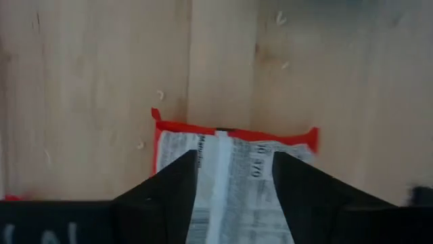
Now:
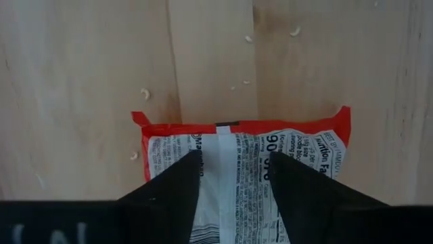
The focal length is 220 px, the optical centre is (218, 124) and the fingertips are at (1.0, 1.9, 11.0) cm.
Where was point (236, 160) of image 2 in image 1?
[231, 157]
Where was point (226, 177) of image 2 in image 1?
[222, 169]
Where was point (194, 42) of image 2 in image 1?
[206, 61]
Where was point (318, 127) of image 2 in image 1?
[294, 141]
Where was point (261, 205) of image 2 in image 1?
[247, 195]
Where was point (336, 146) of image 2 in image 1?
[308, 156]
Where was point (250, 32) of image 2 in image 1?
[251, 61]
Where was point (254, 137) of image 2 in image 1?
[246, 142]
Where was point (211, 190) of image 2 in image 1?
[207, 177]
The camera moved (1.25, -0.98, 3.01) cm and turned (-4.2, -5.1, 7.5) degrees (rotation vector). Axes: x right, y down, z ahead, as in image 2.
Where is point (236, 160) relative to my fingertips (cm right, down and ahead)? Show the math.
In image 1: (231, 157)
Lens distortion: small
With the camera's turn undone = (231, 157) rotated by (4.2, 5.1, -7.5) degrees = (254, 138)
Disparity in y = 138 − 160 = -22 px
Pixels from centre = 138 − 124 = 14 px
Depth = (focal length × move down − pixels from centre × move ahead) ÷ disparity = (220 × (-0.98) − 14 × 3.01) ÷ (-22) = (-215.6 − 42.14) ÷ (-22) = -257.74 ÷ (-22) = 11.7 cm
Right of the camera = (x − centre x) × depth ÷ focal length = (236 − 218) × 11.7 ÷ 220 = 1.0 cm
Down from the camera = (y − centre y) × depth ÷ focal length = (160 − 124) × 11.7 ÷ 220 = 1.9 cm
Offset = (right, down, depth) − fingertips = (1.0, 1.9, 11.7) − (1.0, 1.9, 11.0) = (0.0, 0.0, 0.7) cm
Would the fingertips close on that exact spot? maybe
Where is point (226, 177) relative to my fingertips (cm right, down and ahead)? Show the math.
In image 1: (222, 169)
Lens distortion: small
With the camera's turn undone = (222, 169) rotated by (4.2, 5.1, -7.5) degrees = (246, 151)
Disparity in y = 151 − 177 = -26 px
Pixels from centre = 151 − 124 = 27 px
Depth = (focal length × move down − pixels from centre × move ahead) ÷ disparity = (220 × (-0.98) − 27 × 3.01) ÷ (-26) = (-215.6 − 81.27) ÷ (-26) = -296.87 ÷ (-26) = 11.4 cm
Right of the camera = (x − centre x) × depth ÷ focal length = (226 − 218) × 11.4 ÷ 220 = 0.4 cm
Down from the camera = (y − centre y) × depth ÷ focal length = (177 − 124) × 11.4 ÷ 220 = 2.7 cm
Offset = (right, down, depth) − fingertips = (0.4, 2.7, 11.4) − (1.0, 1.9, 11.0) = (-0.6, 0.8, 0.4) cm
Would the fingertips close on that exact spot? yes
